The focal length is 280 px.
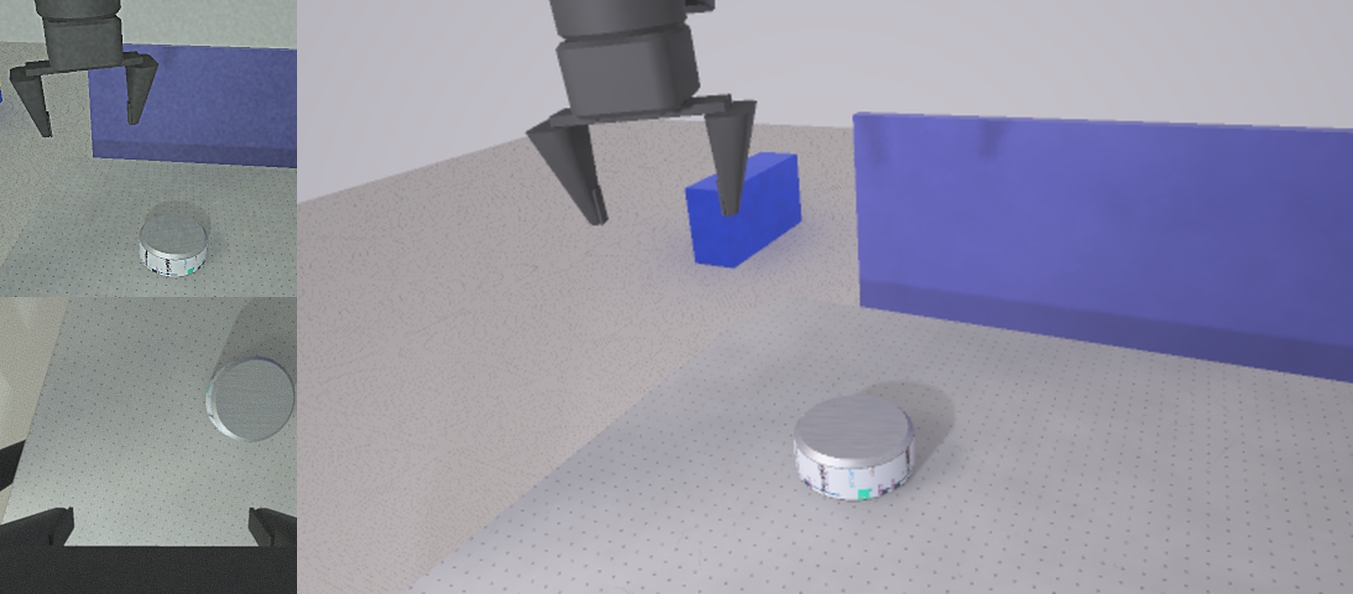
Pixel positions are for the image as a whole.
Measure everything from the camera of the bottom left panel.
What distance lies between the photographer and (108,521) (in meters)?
0.332

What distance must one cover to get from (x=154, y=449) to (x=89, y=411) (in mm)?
84

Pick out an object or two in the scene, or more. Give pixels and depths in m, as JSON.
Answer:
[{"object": "can", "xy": [251, 398], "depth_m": 0.269}]

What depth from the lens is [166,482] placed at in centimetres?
32.2

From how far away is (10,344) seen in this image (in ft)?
3.463

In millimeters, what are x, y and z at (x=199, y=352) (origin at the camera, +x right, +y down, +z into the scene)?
(54, -99, 294)

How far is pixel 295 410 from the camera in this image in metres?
0.306

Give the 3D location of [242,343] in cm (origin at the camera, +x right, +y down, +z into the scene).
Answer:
(10.0, -10.8, 29.2)

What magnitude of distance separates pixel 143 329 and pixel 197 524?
228mm

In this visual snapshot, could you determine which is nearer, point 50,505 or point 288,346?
point 288,346

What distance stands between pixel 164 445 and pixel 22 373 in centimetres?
94.9

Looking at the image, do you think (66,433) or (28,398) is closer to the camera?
(66,433)

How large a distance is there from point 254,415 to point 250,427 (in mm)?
13

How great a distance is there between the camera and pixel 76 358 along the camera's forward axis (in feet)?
0.972

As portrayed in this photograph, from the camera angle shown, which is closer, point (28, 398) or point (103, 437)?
point (103, 437)

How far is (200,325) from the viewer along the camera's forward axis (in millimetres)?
289

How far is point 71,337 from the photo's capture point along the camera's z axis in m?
0.292

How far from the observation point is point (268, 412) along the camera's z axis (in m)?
0.271
